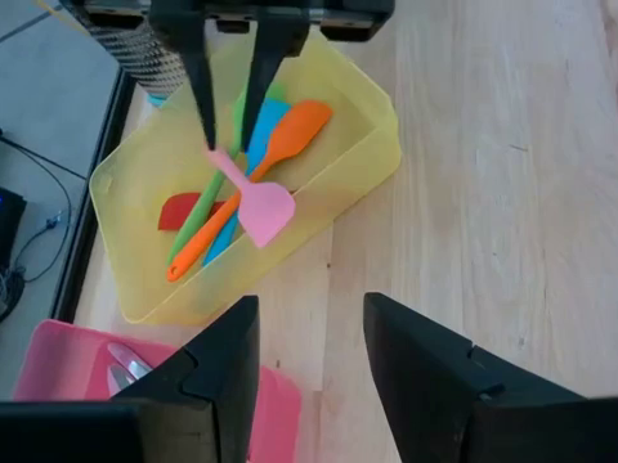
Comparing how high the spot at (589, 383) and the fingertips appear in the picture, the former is lower.
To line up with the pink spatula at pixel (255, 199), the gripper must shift left.
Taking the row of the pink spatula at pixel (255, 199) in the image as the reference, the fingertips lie below it.
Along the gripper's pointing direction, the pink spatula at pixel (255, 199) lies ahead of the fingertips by 18.4 cm.
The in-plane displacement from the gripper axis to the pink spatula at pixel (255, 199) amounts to 2.0 cm left and 2.0 cm down.
